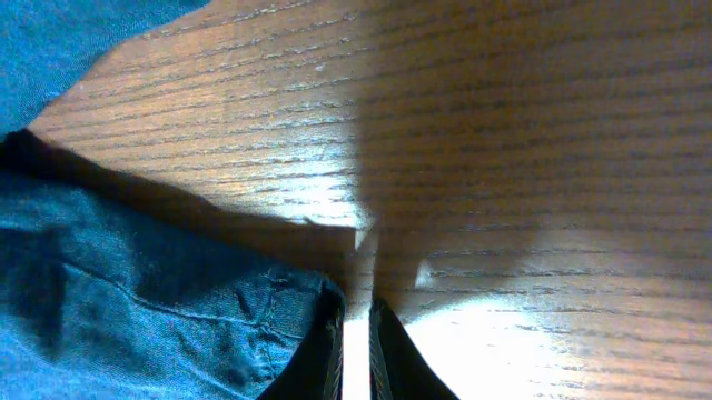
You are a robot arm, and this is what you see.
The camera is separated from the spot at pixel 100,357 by 4.6 inches.
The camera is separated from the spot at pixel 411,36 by 2.7 inches.
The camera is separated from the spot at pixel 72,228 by 4.1 inches.
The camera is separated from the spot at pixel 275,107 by 3.2 inches.
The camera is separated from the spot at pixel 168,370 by 4.5 inches.
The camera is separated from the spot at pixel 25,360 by 4.9 inches.
